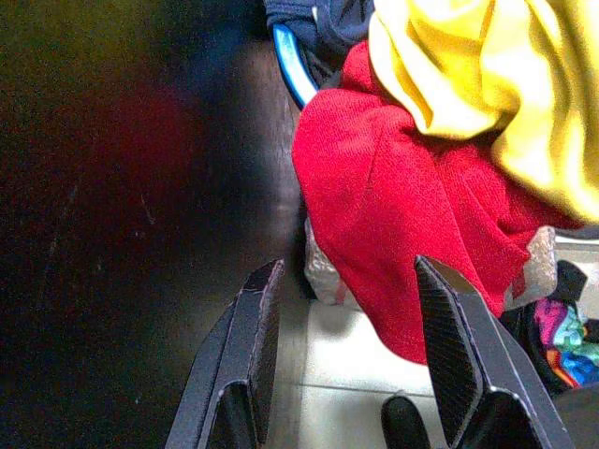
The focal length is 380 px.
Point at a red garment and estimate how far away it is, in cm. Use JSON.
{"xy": [394, 194], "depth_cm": 17.5}
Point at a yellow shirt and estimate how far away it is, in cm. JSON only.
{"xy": [474, 67], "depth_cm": 16.5}
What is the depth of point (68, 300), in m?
0.096
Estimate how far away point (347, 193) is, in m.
0.194
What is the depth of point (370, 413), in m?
0.635
